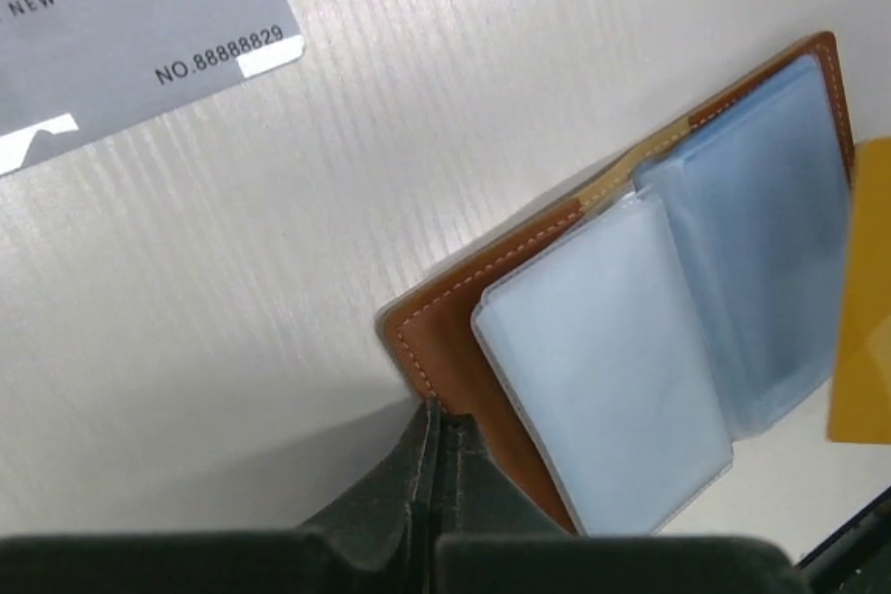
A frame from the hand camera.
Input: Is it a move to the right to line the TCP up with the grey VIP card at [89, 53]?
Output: Nope.
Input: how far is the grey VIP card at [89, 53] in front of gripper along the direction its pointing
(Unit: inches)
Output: It's 1.0 inches.
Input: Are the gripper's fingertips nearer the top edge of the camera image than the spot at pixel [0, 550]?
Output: Yep.
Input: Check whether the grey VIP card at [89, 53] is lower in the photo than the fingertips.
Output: Nope.
